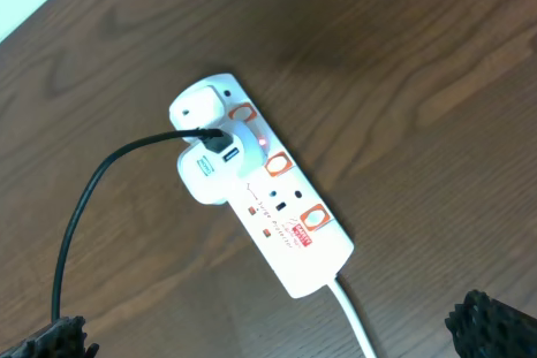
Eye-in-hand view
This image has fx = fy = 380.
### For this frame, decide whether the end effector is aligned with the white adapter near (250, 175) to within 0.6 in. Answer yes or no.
No.

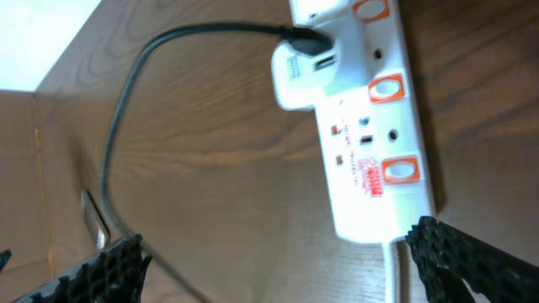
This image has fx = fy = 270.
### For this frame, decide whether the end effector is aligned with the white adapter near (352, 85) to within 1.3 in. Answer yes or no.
No.

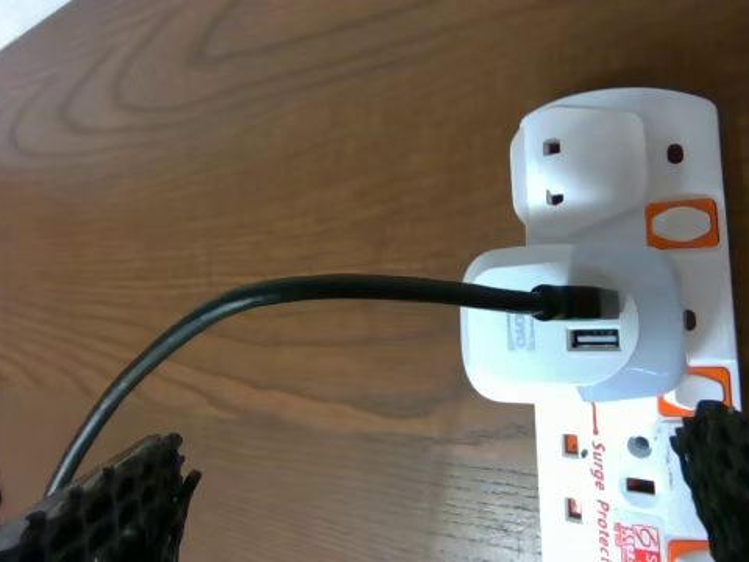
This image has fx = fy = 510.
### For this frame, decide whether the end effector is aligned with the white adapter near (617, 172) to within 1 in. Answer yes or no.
No.

